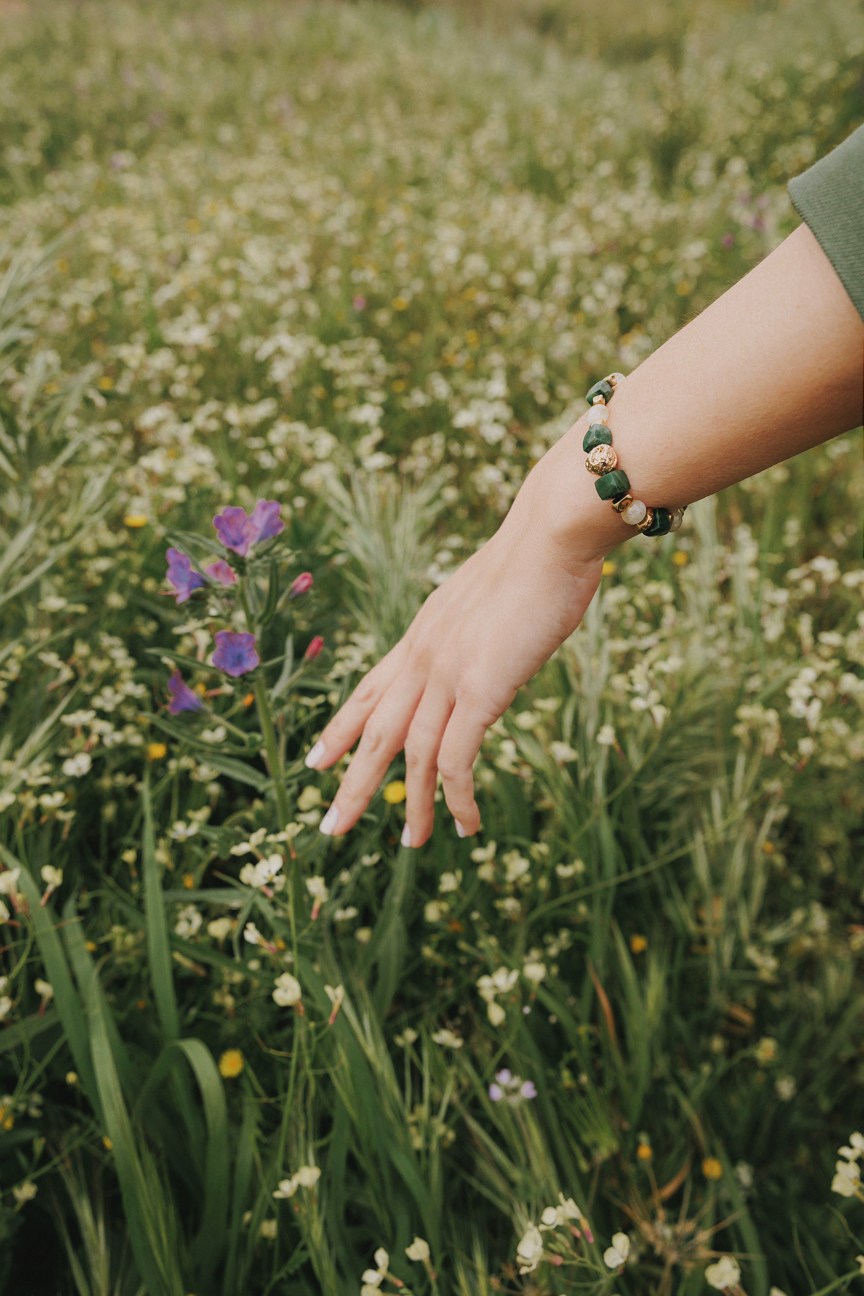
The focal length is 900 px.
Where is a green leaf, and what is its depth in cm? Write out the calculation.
Location: (157, 924)
Endpoints: (144, 779), (170, 1038)
Span in the image = sqrt((170 - 144)^2 + (1038 - 779)^2) = 260 px
True span ≈ 12.5 cm
Depth = focal length * true span / span in the image = 900 * 12.5 / 260 = 43.3 cm
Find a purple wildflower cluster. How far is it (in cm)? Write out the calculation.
Location: (224, 574)
Endpoints: (198, 709), (261, 499)
Span in the image = sqrt((261 - 198)^2 + (709 - 499)^2) = 219 px
True span ≈ 9.7 cm
Depth = focal length * true span / span in the image = 900 * 9.7 / 219 = 39.9 cm
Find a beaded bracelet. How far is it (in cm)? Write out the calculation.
Location: (617, 474)
Endpoints: (587, 393), (649, 534)
Span in the image = sqrt((649 - 587)^2 + (534 - 393)^2) = 154 px
True span ≈ 5.9 cm
Depth = focal length * true span / span in the image = 900 * 5.9 / 154 = 34.5 cm
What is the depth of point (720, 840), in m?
0.548
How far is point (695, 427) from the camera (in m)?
0.318
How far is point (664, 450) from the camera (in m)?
0.329
